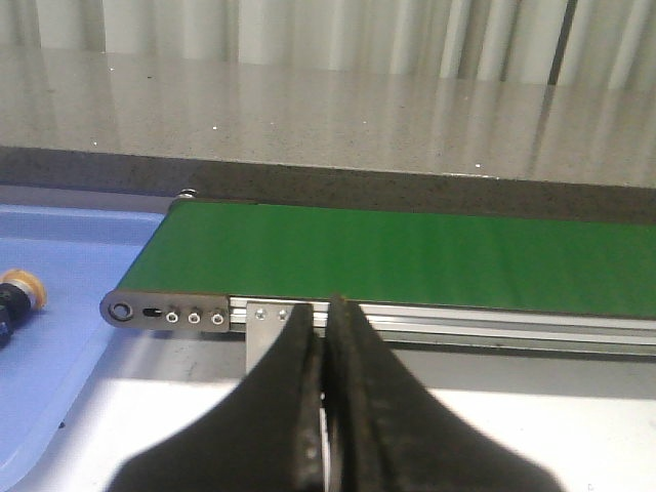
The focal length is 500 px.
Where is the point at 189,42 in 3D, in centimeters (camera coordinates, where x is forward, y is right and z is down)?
(108.1, -29.9, -38.6)

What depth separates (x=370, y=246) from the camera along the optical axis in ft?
1.32

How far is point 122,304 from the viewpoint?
326 millimetres

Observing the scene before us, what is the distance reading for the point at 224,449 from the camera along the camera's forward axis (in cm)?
6.2

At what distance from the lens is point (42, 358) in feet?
1.18

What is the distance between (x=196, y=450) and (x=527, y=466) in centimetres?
4.0

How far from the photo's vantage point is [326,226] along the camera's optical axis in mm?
431

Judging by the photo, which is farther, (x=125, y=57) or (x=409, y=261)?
(x=125, y=57)

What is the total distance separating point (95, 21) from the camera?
3.522 ft

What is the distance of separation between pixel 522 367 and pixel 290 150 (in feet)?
1.01

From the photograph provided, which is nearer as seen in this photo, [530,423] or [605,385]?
[530,423]

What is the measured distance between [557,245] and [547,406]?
0.13 meters

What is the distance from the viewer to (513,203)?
517 millimetres

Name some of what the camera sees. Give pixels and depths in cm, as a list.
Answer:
- green belt [410,257]: 39.1 cm
- blue tray [72,257]: 49.0 cm
- white bench [533,420]: 34.5 cm

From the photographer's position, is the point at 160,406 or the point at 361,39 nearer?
the point at 160,406

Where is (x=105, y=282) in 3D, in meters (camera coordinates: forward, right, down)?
(0.455, -0.201, 0.053)

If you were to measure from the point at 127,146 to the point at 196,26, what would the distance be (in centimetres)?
65.2

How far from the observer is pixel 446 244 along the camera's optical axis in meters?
0.41
